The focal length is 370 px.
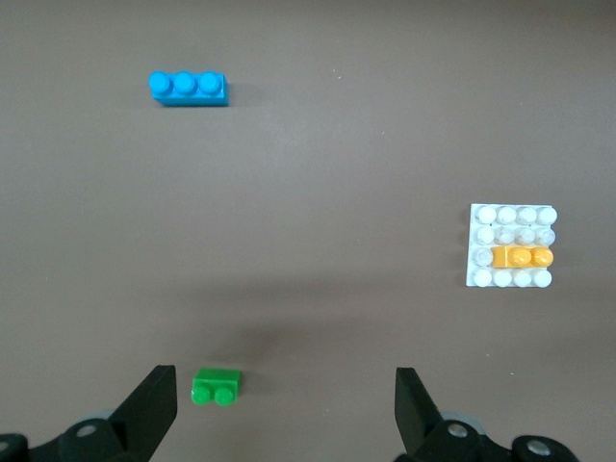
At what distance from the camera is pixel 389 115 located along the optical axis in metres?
0.546

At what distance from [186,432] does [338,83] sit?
22.63 inches

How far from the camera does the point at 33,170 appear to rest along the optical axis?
0.522 metres

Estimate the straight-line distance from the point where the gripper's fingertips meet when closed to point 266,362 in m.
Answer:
0.430

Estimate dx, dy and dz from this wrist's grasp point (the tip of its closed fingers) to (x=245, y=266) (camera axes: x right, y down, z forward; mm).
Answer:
(-86, -16, 390)

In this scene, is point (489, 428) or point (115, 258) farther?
point (489, 428)

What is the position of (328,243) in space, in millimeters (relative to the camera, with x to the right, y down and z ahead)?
(26, 13, 558)

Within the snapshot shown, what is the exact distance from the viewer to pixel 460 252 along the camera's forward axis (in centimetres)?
57.4

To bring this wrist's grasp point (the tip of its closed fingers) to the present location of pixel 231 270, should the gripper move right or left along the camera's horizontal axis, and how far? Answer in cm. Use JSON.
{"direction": "left", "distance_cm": 10.7}

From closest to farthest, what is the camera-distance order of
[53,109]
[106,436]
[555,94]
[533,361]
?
[106,436] < [53,109] < [555,94] < [533,361]

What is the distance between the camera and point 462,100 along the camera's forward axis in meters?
0.550

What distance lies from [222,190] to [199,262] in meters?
0.112

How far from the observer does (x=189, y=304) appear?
55.4 cm

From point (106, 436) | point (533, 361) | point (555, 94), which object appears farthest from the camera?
point (533, 361)

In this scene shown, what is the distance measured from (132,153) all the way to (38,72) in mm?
163

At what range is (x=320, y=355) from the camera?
0.574m

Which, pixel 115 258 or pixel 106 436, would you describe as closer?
pixel 106 436

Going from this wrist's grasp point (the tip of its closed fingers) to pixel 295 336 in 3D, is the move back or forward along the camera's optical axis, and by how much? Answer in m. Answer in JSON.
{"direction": "forward", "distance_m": 0.404}

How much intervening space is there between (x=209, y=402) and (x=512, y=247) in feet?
1.693

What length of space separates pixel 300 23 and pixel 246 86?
0.383ft

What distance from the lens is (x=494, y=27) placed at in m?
0.543

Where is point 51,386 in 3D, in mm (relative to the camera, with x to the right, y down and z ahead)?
(-388, 226, 552)

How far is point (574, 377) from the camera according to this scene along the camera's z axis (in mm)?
604

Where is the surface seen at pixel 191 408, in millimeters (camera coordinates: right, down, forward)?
(-184, 266, 569)

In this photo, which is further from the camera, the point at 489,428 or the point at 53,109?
the point at 489,428

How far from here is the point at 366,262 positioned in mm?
565

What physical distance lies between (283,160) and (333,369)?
1.073 feet
